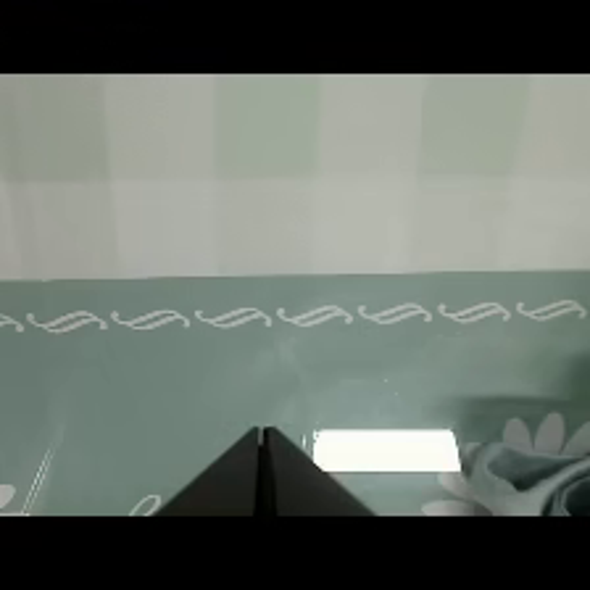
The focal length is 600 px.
If I'm looking through this camera, how far away is the surface at [51, 238]? Use centimeters. Tell me briefly.
Roughly 25.2 cm from the viewpoint.

Tell me the distance from the viewpoint to the surface at [159, 341]. Use centimeters. Answer in a sentence.
It's 27.5 cm away.

Distance of the surface at [557, 309] from the lens? Use centimeters. Tell me briefly.
27.9 cm or so.

checking depth order, the surface at [59, 159] or the surface at [514, 417] nearer the camera? Answer in a sentence.
That would be the surface at [59, 159].

